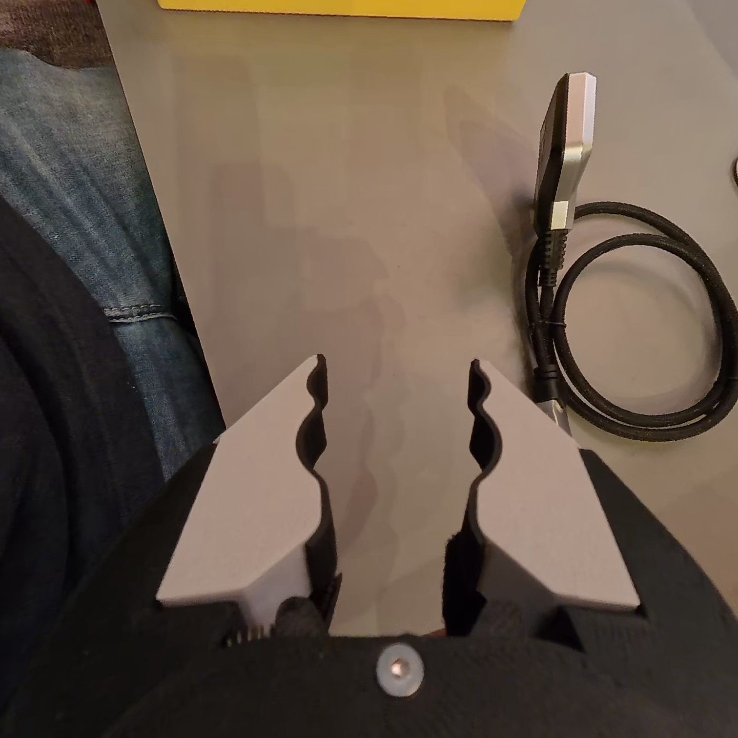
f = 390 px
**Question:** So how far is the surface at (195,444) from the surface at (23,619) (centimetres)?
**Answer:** 10.6 cm.

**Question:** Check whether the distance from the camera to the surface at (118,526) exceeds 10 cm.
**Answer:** Yes.

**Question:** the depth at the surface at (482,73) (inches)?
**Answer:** 12.3 in.

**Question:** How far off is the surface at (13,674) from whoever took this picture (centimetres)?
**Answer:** 17.2 cm.

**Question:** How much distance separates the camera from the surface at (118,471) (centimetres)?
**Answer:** 22.0 cm.

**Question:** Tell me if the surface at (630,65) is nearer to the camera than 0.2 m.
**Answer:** No.

